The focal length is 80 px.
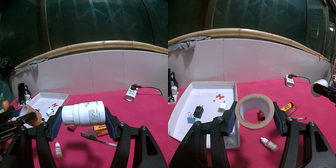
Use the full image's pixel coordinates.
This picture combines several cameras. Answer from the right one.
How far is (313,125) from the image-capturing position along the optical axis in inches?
2.14

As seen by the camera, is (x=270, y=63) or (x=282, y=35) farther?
(x=282, y=35)

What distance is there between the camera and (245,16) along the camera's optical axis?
0.440 meters

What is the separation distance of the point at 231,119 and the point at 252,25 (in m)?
0.642

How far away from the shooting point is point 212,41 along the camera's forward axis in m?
0.305

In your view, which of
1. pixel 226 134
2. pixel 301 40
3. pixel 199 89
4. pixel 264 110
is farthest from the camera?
pixel 301 40

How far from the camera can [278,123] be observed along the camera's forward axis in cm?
7.6

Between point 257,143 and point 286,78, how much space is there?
0.463 m

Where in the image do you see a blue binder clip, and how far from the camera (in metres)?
(190,119), 0.200 metres

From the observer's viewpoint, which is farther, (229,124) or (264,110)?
(264,110)

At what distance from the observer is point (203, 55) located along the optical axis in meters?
0.318

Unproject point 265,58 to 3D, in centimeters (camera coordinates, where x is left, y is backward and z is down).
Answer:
(-8.0, -45.6, -15.0)

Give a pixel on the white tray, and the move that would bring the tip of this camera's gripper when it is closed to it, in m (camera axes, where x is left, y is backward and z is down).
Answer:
[203, 85], offset (0.258, -0.235, -0.027)

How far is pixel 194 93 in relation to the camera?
32.6 cm

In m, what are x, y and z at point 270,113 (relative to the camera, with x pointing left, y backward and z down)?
(-0.023, -0.092, 0.036)

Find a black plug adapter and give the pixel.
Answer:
(199,111)

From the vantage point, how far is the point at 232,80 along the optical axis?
17.50 inches

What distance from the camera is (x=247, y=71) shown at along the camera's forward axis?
1.479 ft

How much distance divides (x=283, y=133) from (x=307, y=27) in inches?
38.21

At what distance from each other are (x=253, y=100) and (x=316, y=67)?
108.1 cm

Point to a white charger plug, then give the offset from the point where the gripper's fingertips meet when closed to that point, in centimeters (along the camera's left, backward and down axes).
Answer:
(222, 107), offset (11.1, -13.0, 4.7)

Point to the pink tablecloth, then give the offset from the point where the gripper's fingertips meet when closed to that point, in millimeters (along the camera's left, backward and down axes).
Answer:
(313,113), offset (-297, -151, 109)
